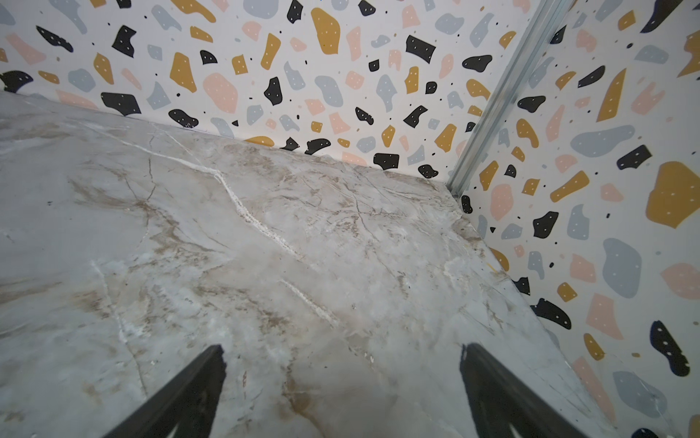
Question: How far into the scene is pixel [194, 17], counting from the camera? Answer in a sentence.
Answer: The camera sees pixel [194, 17] at a depth of 15.0in.

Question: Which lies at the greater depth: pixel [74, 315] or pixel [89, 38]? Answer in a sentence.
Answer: Of pixel [74, 315] and pixel [89, 38], the one farther from the camera is pixel [89, 38].

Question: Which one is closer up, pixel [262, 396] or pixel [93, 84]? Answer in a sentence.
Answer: Between pixel [262, 396] and pixel [93, 84], the lens is nearest to pixel [262, 396].

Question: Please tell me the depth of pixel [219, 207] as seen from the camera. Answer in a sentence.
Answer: The depth of pixel [219, 207] is 11.8in.

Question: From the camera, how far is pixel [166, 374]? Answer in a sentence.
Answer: In camera coordinates, pixel [166, 374] has a depth of 6.5in.

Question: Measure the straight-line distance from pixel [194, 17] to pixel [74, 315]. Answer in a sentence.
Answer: A string stretched from pixel [194, 17] to pixel [74, 315] would measure 16.1in.

